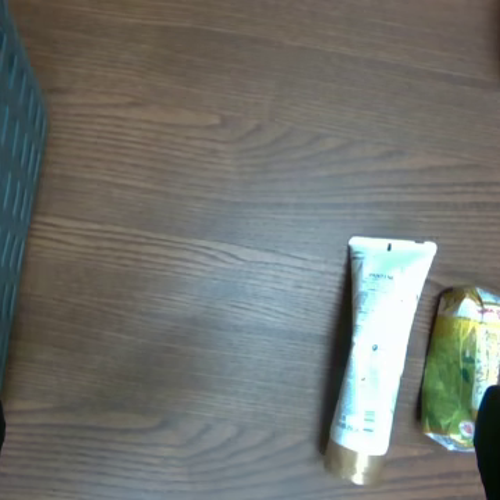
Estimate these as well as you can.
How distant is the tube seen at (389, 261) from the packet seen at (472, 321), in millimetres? Approximately 87 millimetres.
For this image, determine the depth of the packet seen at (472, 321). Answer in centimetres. Approximately 38.7 centimetres.
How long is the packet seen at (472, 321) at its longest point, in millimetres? close to 139 millimetres
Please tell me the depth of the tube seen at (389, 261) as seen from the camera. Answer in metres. It's 0.397 metres away.
